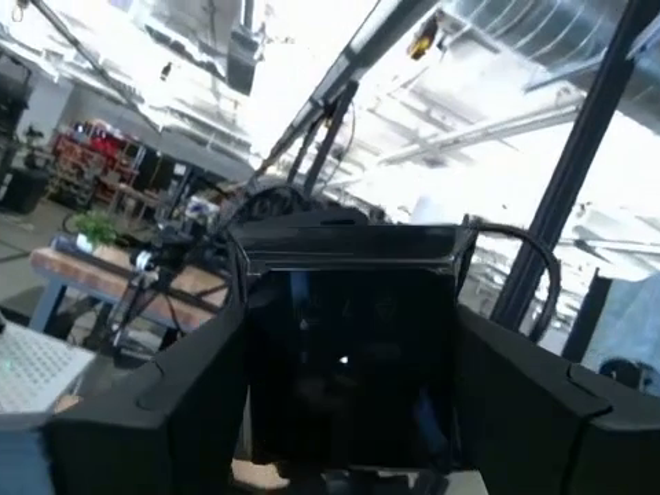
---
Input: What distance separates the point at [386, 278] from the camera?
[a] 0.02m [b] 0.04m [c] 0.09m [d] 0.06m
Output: [c] 0.09m
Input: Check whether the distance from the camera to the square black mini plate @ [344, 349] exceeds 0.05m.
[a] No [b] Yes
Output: [b] Yes
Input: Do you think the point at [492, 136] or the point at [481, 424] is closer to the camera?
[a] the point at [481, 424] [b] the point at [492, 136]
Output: [a] the point at [481, 424]
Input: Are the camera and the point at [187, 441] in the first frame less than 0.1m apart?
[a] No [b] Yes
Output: [b] Yes
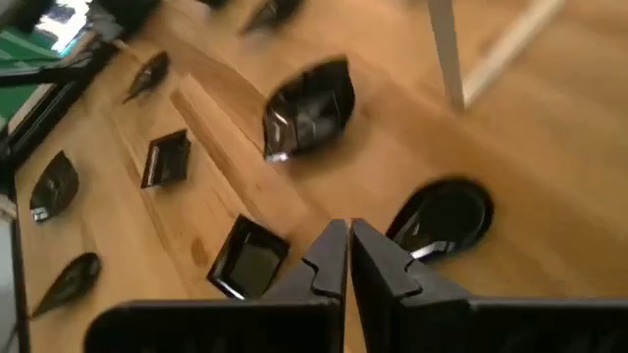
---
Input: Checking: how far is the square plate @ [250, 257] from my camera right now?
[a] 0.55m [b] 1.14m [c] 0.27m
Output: [c] 0.27m
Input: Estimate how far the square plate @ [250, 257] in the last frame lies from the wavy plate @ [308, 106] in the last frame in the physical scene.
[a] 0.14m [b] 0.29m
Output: [a] 0.14m
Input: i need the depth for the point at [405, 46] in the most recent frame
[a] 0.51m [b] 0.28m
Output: [b] 0.28m
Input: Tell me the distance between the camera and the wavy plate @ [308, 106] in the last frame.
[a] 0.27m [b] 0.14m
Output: [a] 0.27m
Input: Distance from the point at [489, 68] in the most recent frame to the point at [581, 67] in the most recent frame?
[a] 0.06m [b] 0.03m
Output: [a] 0.06m
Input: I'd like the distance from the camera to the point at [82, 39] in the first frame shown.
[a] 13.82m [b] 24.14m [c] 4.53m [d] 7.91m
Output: [c] 4.53m
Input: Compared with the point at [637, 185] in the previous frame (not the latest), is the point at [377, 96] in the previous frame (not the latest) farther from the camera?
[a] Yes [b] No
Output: [a] Yes
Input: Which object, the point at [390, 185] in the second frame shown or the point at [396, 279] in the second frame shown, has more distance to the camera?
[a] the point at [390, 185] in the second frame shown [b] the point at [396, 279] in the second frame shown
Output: [a] the point at [390, 185] in the second frame shown
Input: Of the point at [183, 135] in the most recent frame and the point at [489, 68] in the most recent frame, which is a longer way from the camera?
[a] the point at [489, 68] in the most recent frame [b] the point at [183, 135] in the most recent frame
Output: [b] the point at [183, 135] in the most recent frame
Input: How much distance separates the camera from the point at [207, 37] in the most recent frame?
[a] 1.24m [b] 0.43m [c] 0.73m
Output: [b] 0.43m
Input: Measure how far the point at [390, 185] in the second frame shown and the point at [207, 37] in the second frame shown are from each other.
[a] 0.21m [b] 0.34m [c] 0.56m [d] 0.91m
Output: [b] 0.34m
